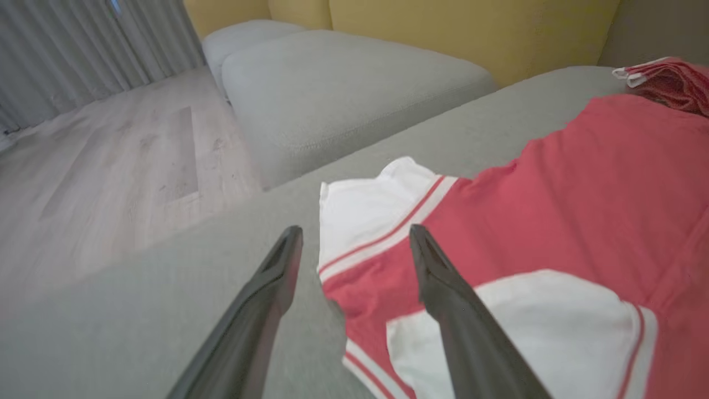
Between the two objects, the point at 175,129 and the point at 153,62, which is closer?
the point at 175,129

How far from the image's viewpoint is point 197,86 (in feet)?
7.194

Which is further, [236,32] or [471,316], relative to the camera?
[236,32]

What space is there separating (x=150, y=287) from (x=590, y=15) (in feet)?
3.011

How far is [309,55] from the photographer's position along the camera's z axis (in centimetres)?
82.7

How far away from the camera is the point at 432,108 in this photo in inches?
21.27

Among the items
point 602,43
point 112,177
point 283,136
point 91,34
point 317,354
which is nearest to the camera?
point 317,354

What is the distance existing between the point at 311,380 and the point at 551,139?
1.047 feet

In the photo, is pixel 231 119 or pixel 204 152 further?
pixel 231 119

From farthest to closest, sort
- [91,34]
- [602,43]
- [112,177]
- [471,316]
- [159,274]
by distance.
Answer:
[91,34] → [112,177] → [602,43] → [159,274] → [471,316]

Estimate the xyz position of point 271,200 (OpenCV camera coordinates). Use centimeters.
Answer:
(-9.6, -1.2, 31.2)

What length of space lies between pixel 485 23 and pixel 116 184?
1.549 m

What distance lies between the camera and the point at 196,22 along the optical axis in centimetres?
201.3

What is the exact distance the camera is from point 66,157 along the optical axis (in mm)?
1582

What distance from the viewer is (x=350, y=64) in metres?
0.695

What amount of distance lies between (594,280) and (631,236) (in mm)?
56

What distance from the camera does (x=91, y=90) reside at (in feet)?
8.265

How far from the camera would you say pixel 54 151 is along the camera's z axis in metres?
1.695

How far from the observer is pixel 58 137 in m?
1.905

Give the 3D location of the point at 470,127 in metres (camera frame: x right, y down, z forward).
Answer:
(0.152, -0.109, 0.351)

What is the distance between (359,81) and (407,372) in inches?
23.04

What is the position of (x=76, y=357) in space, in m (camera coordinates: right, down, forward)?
(-0.223, 0.118, 0.203)

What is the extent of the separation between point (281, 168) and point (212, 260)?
0.295m
